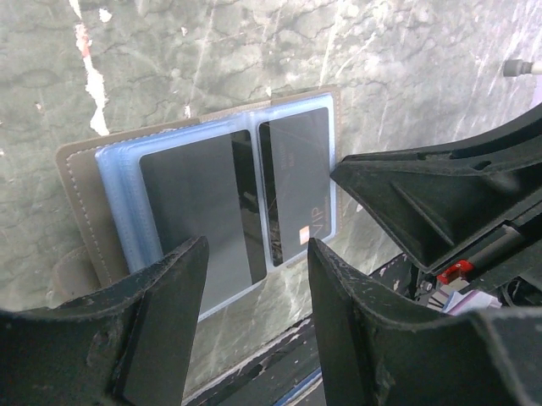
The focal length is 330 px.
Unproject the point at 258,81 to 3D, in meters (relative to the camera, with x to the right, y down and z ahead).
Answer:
(-0.006, -0.063, 0.168)

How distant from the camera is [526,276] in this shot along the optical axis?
0.171 metres

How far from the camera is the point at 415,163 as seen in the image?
181 mm

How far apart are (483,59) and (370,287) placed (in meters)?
0.356

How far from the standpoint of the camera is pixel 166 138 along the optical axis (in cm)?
13.6

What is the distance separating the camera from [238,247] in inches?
6.86

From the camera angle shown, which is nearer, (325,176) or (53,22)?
(53,22)

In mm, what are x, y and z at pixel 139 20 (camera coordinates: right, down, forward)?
(-50, -71, 125)

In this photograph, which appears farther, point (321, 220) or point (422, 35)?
point (422, 35)

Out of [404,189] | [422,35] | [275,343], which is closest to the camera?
[404,189]

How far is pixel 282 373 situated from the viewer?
0.248 meters

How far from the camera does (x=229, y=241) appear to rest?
0.555 feet

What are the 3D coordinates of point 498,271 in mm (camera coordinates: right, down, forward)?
(114, 33, 164)

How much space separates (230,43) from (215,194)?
7.0 centimetres

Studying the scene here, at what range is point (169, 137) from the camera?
0.137 metres

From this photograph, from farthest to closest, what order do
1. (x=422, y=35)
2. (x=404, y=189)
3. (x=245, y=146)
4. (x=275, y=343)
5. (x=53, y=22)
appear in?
(x=422, y=35) > (x=275, y=343) > (x=404, y=189) > (x=245, y=146) > (x=53, y=22)

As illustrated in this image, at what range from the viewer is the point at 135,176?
0.130m

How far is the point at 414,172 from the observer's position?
0.179m

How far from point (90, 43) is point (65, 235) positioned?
0.072 metres

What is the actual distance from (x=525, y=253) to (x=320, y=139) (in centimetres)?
11.8

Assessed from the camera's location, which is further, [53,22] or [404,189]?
[404,189]

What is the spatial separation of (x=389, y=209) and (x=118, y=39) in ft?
0.530
